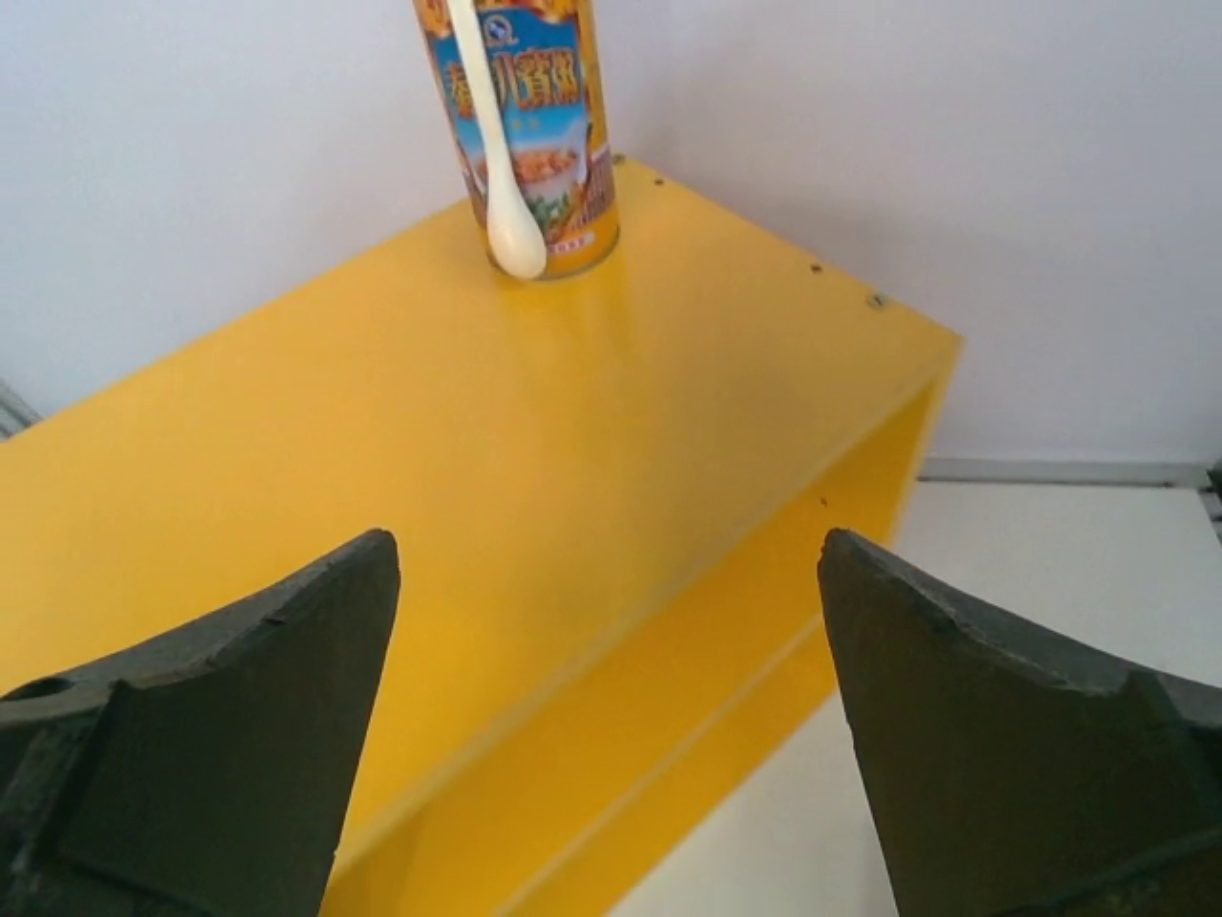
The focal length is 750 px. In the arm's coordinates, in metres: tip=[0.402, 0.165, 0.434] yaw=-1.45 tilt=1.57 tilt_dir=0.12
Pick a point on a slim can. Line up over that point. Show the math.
Slim can: pixel (541, 46)
Where the gripper would land: (684, 892)
Gap right in the picture ≈ -0.022 m
Gap up in the picture ≈ 0.195 m
Picture right, in the arm's axes = (cos(yaw), sin(yaw)) = (cos(-1.45), sin(-1.45)) = (0.121, -0.993)
Picture up, in the arm's axes = (-sin(yaw), cos(yaw)) = (0.993, 0.121)
Move = gap right × picture right + gap up × picture up = -0.022 × (0.121, -0.993) + 0.195 × (0.993, 0.121) = (0.191, 0.045) m
New position = tip + move = (0.402, 0.165) + (0.191, 0.045) = (0.593, 0.210) m
Length of the move = √(0.191² + 0.045²) = 0.196 m
Lined up before moving (within 0.02 m)? 0.196 ≥ 0.02, so no
